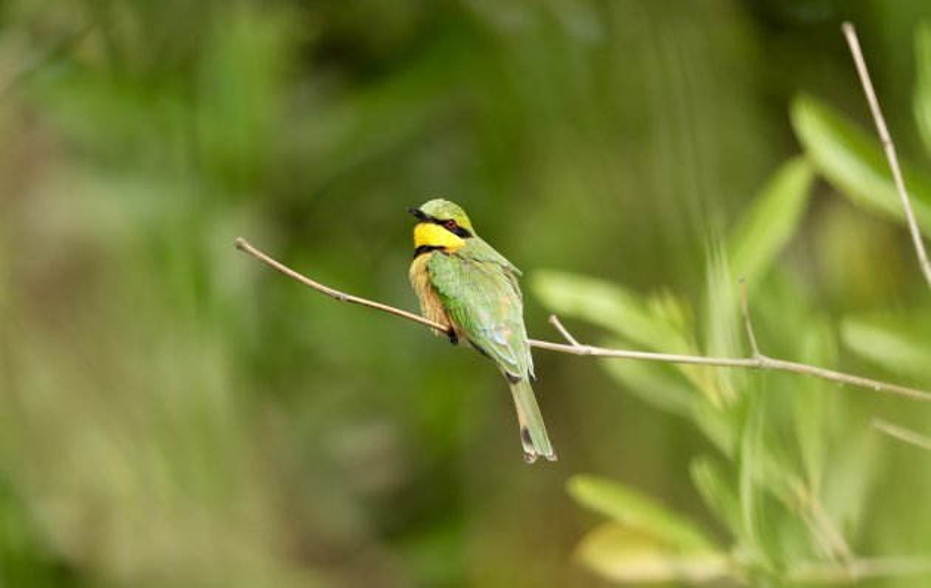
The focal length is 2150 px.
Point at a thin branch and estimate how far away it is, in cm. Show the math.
Position in the image: (334, 291)
Opposite edges: (237, 247), (445, 331)
Apparent size = √((445 - 237)² + (331 - 247)²) = 224 px
True size ≈ 11.7 cm
Depth = focal length × true size / apparent size = 2150 × 11.7 / 224 = 112.3 cm
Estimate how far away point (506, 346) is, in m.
1.239
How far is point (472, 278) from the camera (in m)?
1.313
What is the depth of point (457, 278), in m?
1.307
